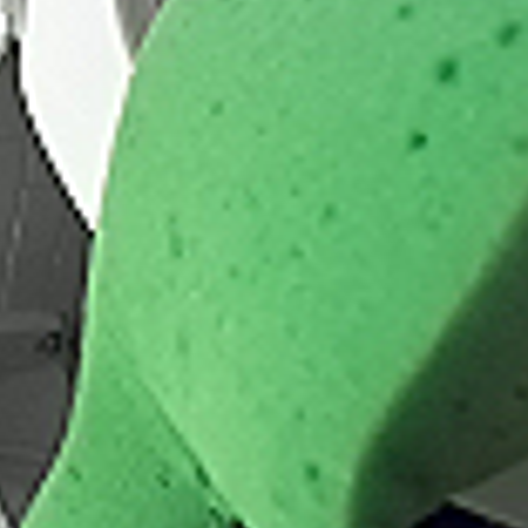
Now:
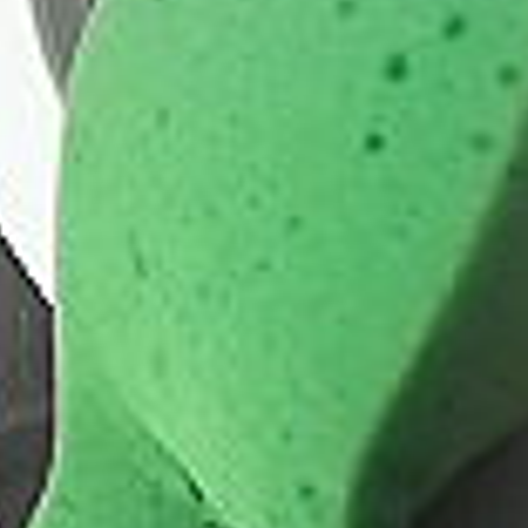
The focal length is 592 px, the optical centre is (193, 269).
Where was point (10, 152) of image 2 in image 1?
[64, 74]
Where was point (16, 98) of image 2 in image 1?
[81, 27]
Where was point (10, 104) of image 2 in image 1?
[73, 32]
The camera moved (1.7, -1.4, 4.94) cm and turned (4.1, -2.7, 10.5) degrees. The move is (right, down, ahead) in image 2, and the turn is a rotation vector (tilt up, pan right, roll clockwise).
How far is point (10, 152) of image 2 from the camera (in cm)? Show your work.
Match in image 1: (64, 74)
Lens distortion: small
Without the rotation = (64, 74) rotated by (-4.1, 2.7, -10.5) degrees = (67, 145)
Shift in x = 67 - 10 = 57 px
Pixels from centre = 67 - 193 = -126 px
Depth = (focal length * move right - pixels from centre * move ahead) / shift = (592 * 1.7 - (-126) * 4.94) / 57 = (1006.4 - (-622.44)) / 57 = 1628.84 / 57 = 28.6 cm
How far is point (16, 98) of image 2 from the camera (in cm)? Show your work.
Match in image 1: (81, 27)
Lens distortion: small
Without the rotation = (81, 27) rotated by (-4.1, 2.7, -10.5) degrees = (75, 98)
Shift in x = 75 - 16 = 59 px
Pixels from centre = 75 - 193 = -118 px
Depth = (focal length * move right - pixels from centre * move ahead) / shift = (592 * 1.7 - (-118) * 4.94) / 59 = (1006.4 - (-582.92)) / 59 = 1589.32 / 59 = 26.9 cm
